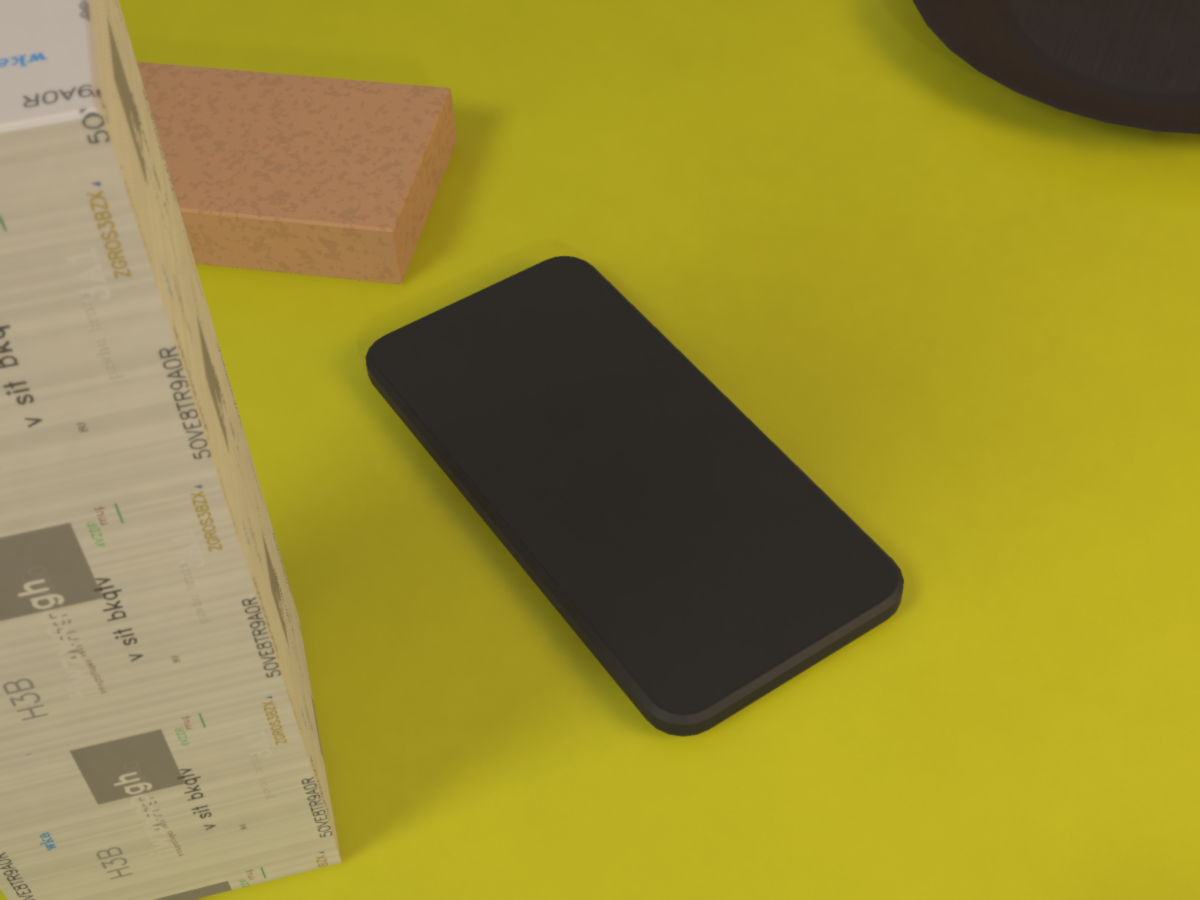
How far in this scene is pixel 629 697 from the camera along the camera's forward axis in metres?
0.375

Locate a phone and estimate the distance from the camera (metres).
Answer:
(634,493), 0.409 metres

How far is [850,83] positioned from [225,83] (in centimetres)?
20.4

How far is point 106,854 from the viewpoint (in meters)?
0.325

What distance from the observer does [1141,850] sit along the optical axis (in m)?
0.348

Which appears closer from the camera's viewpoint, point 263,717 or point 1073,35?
point 263,717

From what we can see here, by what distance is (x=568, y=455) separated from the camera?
1.372 feet

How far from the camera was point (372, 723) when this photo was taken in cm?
37.5

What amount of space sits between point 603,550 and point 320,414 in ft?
0.316

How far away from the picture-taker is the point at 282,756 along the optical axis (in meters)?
0.316

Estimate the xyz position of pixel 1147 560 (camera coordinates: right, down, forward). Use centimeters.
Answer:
(13.7, 2.8, 40.0)

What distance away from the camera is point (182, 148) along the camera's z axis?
48.7 cm

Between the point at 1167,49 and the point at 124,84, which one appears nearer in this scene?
the point at 124,84

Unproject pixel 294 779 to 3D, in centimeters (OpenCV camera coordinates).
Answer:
(-6.1, 6.6, 32.3)

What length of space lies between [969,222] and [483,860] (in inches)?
9.85

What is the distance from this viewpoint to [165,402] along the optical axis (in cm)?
24.0

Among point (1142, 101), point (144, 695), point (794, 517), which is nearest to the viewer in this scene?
point (144, 695)

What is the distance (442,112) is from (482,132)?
28mm
